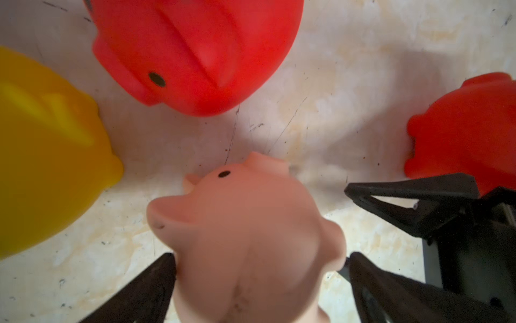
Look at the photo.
What translation, sideways and vertical only, points the jaws at the red pig at pixel column 190, row 54 (cm)? Use signs: + is right and up.
-2.8, +9.1
Estimate the left/right move needed to align the gripper with the yellow piggy bank at pixel column 60, row 164. Give it in cm. Count right as positive.
-9.1
Give me the depth of the yellow piggy bank at pixel column 60, row 164. Give it in cm.
8.2
How much further along its pointing direction must the tool tip go to reach the level of the red pig at pixel column 190, row 54 (cm)?
2.2
